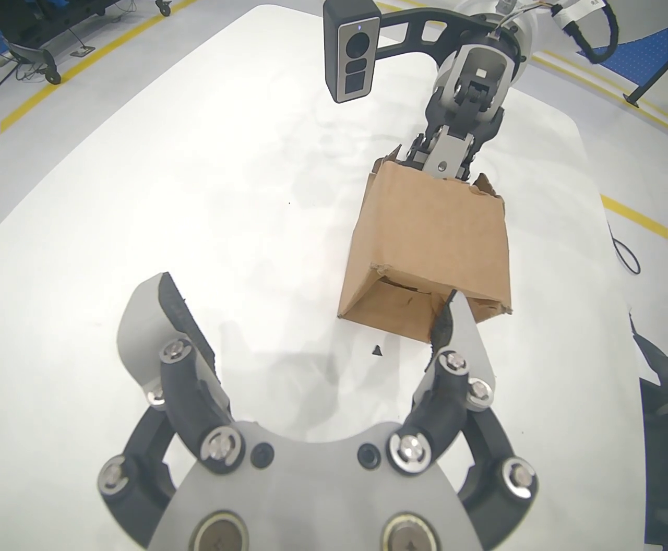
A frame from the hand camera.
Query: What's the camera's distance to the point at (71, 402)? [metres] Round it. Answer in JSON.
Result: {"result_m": 0.15}
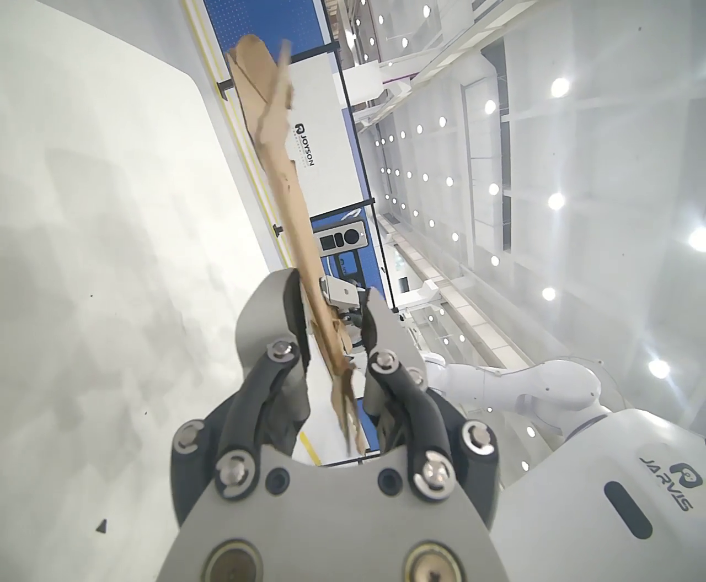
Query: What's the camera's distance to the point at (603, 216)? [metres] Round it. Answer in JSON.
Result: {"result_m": 3.37}
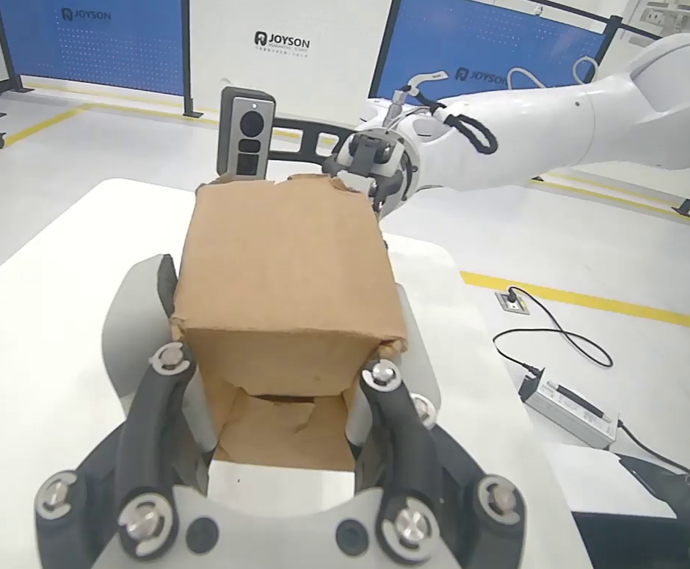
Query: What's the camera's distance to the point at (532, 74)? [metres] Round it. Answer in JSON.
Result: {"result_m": 2.63}
